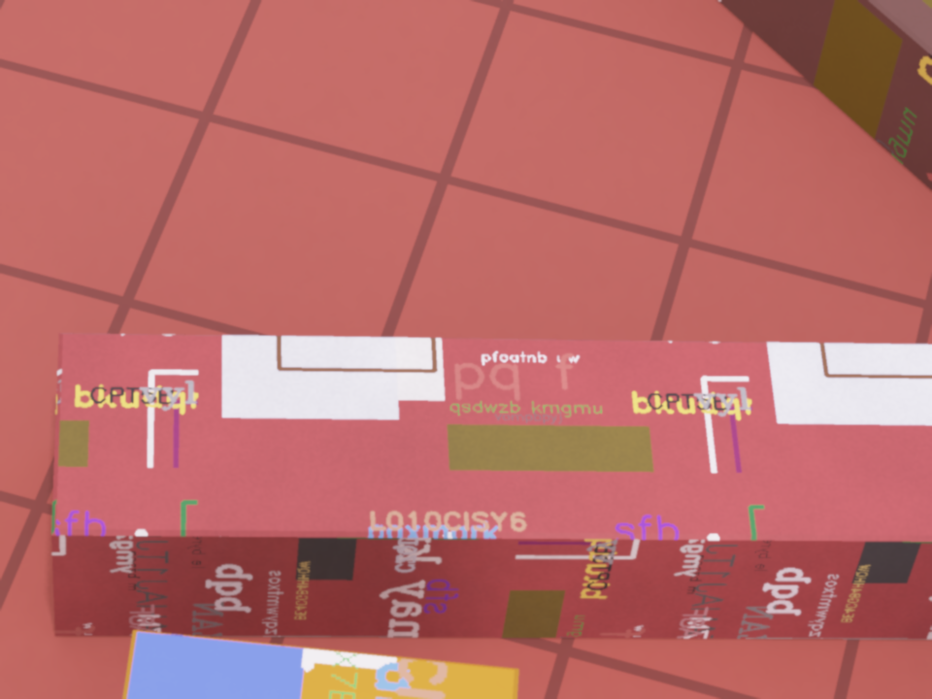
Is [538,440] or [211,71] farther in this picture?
[211,71]

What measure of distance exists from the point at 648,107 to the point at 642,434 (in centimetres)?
11.8

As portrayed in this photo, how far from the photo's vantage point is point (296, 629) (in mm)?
601

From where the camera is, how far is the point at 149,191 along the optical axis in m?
0.67

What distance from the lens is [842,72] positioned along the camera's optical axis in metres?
0.69

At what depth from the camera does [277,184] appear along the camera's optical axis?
67.0cm

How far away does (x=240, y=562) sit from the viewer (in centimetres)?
58.2

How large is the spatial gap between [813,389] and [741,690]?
0.192ft

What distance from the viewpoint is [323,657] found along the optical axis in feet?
1.69

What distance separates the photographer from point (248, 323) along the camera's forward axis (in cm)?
64.8

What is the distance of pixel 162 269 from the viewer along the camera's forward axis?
2.146ft

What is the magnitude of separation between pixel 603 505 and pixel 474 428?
28mm

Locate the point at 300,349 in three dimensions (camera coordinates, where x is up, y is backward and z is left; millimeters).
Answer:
(0, -600, 31)

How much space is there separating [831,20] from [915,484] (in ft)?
0.43

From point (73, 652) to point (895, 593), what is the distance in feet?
0.51

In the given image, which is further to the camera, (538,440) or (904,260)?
(904,260)

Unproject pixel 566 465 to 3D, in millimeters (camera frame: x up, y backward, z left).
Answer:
(-21, -589, -18)

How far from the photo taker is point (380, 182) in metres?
0.67

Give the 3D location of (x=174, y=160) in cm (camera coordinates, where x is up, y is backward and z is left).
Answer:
(4.0, -67.2, 6.1)

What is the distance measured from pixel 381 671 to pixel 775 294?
0.18 m
